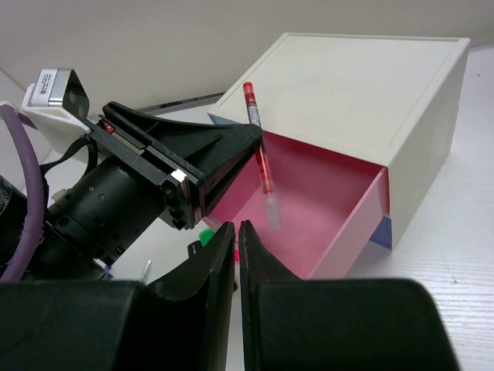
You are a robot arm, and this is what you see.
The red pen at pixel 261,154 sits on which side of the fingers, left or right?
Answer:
right
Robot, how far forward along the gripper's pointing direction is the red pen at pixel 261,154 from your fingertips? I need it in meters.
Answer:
0.099
